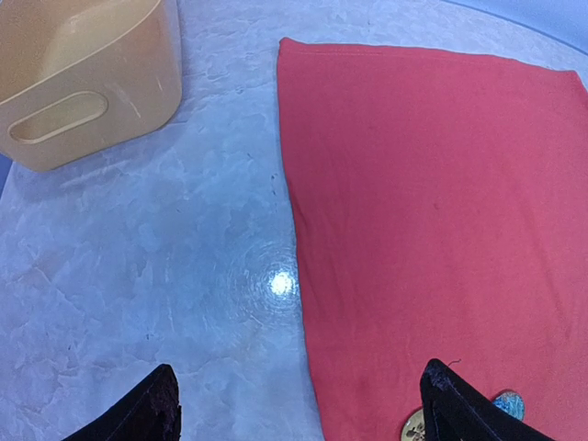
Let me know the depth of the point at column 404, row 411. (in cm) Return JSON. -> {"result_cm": 19.4}
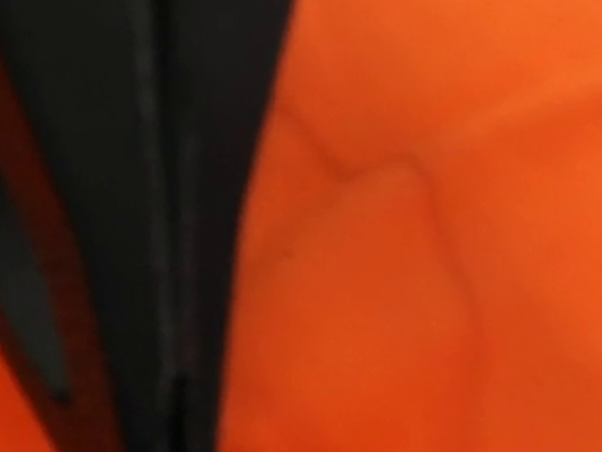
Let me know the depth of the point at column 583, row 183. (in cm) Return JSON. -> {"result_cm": 24.9}
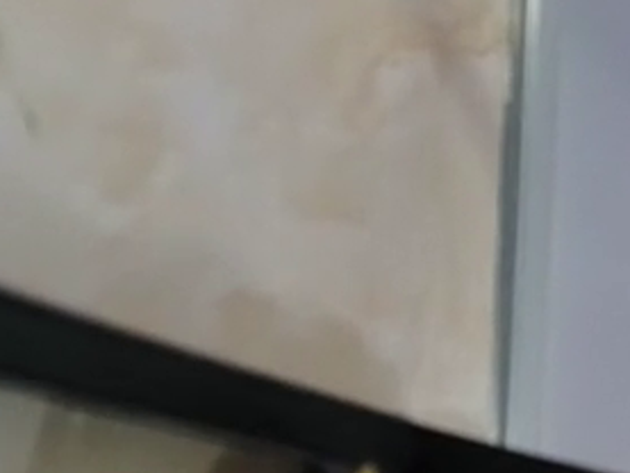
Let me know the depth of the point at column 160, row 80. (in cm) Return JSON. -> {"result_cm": 11.3}
